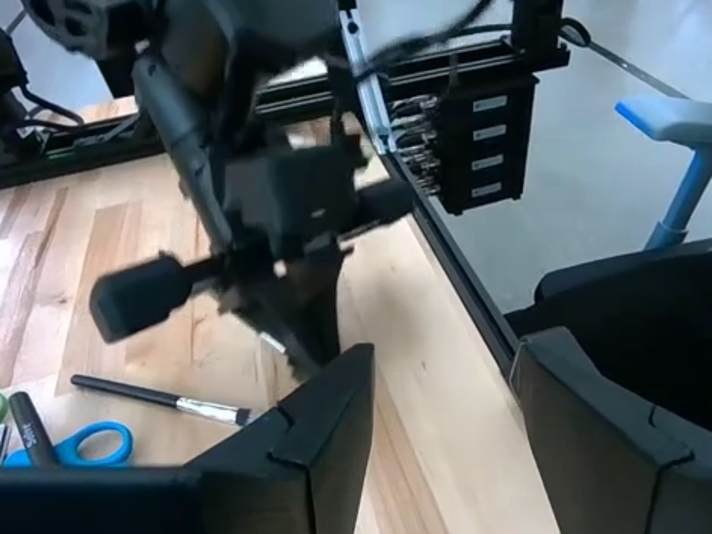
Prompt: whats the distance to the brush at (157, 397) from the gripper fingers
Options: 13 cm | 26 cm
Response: 26 cm

